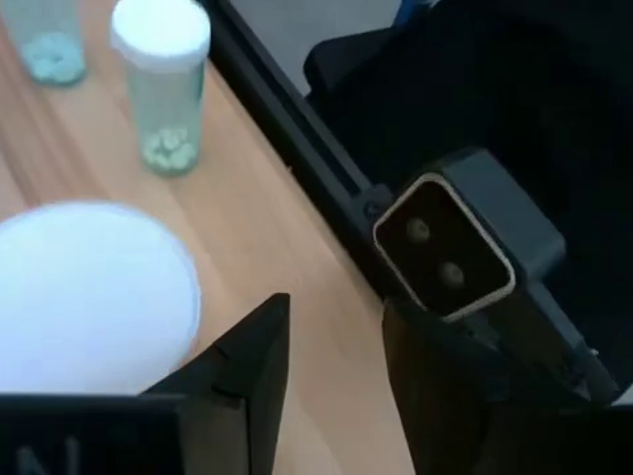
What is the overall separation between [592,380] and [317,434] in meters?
0.087

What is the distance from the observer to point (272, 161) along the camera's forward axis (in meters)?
0.188

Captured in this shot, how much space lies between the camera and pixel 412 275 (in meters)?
0.156

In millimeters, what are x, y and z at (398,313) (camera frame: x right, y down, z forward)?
(18, 16, 92)

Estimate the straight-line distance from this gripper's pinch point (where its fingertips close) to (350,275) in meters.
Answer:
0.064

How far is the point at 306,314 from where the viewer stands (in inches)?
6.28

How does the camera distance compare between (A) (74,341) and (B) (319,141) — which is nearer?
(A) (74,341)

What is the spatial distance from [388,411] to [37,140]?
168 mm

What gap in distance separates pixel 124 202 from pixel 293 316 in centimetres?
7.7

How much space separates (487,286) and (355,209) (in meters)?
0.065

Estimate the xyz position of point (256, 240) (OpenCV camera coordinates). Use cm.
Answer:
(-2.4, 0.1, 16.8)

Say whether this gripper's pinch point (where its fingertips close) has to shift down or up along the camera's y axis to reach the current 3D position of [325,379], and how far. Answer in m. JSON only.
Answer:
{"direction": "down", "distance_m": 0.030}

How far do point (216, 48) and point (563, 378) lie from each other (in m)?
0.201

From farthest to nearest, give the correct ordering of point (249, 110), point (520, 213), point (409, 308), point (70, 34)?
point (249, 110) > point (70, 34) > point (520, 213) > point (409, 308)

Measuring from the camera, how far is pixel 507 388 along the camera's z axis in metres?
0.062

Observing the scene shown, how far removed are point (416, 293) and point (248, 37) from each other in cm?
15.1

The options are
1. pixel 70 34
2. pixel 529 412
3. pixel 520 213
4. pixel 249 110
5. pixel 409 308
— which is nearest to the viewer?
pixel 529 412

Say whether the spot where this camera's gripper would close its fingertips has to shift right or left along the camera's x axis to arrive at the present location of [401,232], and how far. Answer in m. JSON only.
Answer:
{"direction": "right", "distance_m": 0.024}

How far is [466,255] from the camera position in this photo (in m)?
0.134

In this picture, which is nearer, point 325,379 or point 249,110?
point 325,379

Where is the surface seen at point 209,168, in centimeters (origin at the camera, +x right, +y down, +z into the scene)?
(-4.5, -2.9, 17.8)

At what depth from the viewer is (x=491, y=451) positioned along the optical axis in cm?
5.9

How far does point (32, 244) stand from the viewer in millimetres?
79

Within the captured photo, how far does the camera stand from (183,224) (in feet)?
0.534

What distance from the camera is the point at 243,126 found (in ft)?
0.633

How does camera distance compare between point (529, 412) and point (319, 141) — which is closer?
point (529, 412)

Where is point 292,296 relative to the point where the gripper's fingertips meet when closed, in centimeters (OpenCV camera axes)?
(-1.5, 0.2, 5.2)
